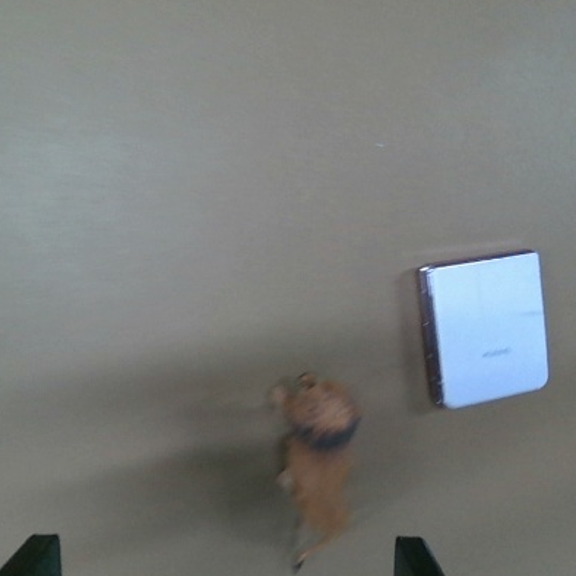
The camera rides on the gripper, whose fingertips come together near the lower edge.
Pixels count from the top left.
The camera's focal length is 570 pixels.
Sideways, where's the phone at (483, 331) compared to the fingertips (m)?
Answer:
right by 0.138
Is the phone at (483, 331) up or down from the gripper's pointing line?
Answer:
up
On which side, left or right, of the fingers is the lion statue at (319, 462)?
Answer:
right
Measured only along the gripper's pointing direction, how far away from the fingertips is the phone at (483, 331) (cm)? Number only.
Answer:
17.3
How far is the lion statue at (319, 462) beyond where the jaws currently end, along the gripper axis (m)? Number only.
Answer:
0.128
